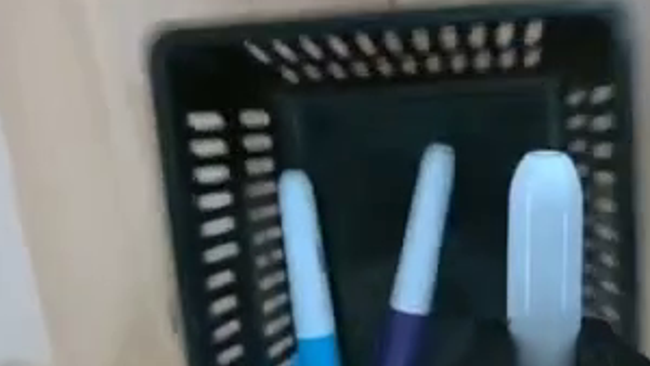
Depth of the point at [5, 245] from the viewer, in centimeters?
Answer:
Approximately 25.5cm.
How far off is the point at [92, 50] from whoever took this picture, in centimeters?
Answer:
Approximately 23.9cm.
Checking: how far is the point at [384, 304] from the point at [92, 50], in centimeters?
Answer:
Approximately 12.0cm.
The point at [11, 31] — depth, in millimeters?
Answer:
Approximately 246mm.
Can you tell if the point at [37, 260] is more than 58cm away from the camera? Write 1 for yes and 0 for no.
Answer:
0
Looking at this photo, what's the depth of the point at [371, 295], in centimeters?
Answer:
Approximately 22.0cm.
